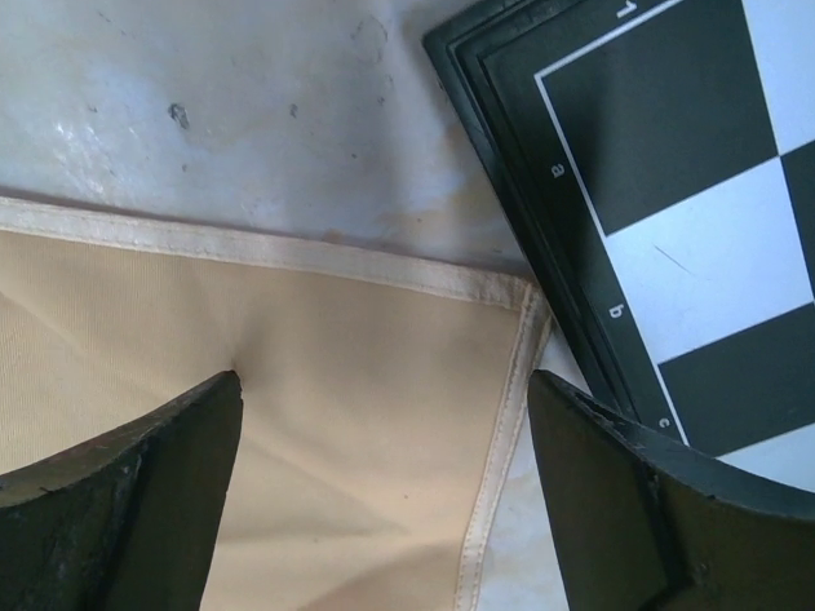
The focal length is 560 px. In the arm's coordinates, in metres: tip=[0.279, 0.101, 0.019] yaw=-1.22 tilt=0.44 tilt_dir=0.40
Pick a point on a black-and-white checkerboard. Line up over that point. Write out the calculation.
Black-and-white checkerboard: at (747, 110)
Where the gripper would land: (385, 370)
Error right in the picture ≈ 0.069 m
Error up in the picture ≈ 0.072 m
Picture right, in the arm's axes = (cos(yaw), sin(yaw)) = (cos(-1.22), sin(-1.22)) = (0.344, -0.939)
Picture up, in the arm's axes = (-sin(yaw), cos(yaw)) = (0.939, 0.344)
Move = error right · picture right + error up · picture up = 0.069 · (0.344, -0.939) + 0.072 · (0.939, 0.344) = (0.091, -0.040) m
New position = tip + move = (0.279, 0.101) + (0.091, -0.040) = (0.370, 0.061) m
Length of the move = √(0.091² + (-0.040)²) = 0.099 m
Lined up already (within 0.02 m)? 0.099 ≥ 0.02, so no
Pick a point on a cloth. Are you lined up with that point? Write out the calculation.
Cloth: at (47, 314)
Where the gripper would land: (385, 370)
Error right in the picture ≈ -0.089 m
Error up in the picture ≈ 0.016 m
Picture right, in the arm's axes = (cos(yaw), sin(yaw)) = (cos(-1.22), sin(-1.22)) = (0.344, -0.939)
Picture up, in the arm's axes = (-sin(yaw), cos(yaw)) = (0.939, 0.344)
Move = error right · picture right + error up · picture up = -0.089 · (0.344, -0.939) + 0.016 · (0.939, 0.344) = (-0.016, 0.089) m
New position = tip + move = (0.279, 0.101) + (-0.016, 0.089) = (0.263, 0.190) m
Length of the move = √((-0.016)² + 0.089²) = 0.090 m
Lined up (within 0.02 m)? 0.090 ≥ 0.02, so no
